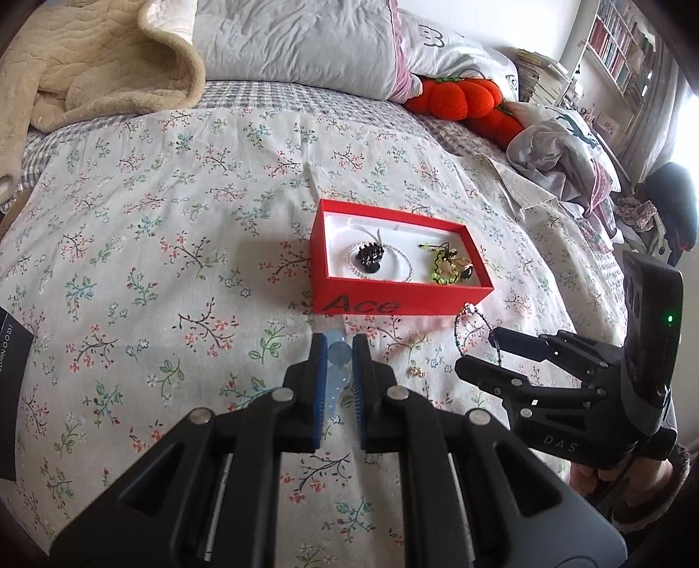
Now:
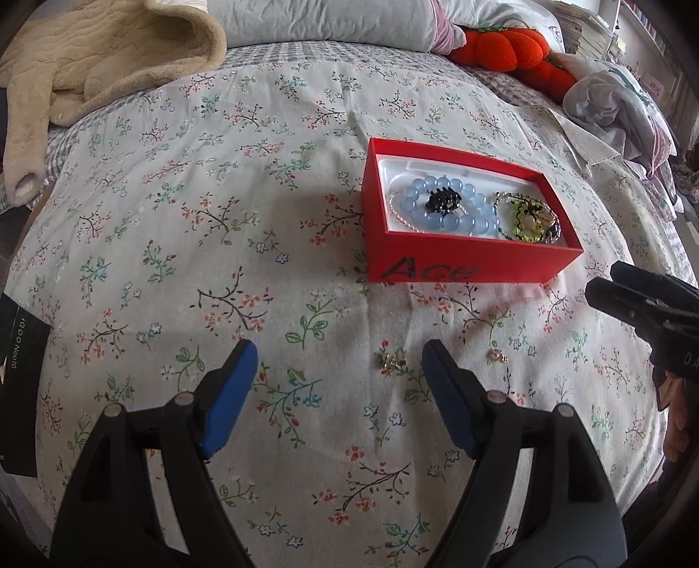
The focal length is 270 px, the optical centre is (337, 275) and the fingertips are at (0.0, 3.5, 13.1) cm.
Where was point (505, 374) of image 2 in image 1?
[424, 386]
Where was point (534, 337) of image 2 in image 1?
[451, 357]
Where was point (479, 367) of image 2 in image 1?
[400, 380]
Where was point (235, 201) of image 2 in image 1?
[206, 241]
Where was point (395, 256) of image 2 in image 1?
[333, 295]
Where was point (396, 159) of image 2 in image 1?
[340, 216]
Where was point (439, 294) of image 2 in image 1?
[368, 324]
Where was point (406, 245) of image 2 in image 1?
[342, 287]
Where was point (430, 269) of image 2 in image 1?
[361, 304]
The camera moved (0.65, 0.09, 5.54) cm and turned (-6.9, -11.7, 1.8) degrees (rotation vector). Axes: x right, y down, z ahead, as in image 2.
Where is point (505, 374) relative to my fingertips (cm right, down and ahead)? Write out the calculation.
Match in image 1: (424, 386)
Lens distortion: too large to triangulate
Depth by eye ≈ 15.7 cm
Right of the camera ≈ 12.1 cm
Down from the camera ≈ 7.1 cm
From the fingertips = (right, down, depth) − fingertips = (12.1, 7.1, 15.7) − (0.0, 3.5, 13.1) = (12.1, 3.6, 2.6) cm
Between the fingers? no
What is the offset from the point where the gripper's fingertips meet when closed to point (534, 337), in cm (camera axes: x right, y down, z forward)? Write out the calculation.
Match in image 1: (451, 357)
Lens distortion: too large to triangulate
Depth by eye ≈ 17.1 cm
Right of the camera ≈ 16.0 cm
Down from the camera ≈ 5.0 cm
From the fingertips = (right, down, depth) − fingertips = (16.0, 5.0, 17.1) − (0.0, 3.5, 13.1) = (16.0, 1.5, 4.0) cm
Between the fingers? no
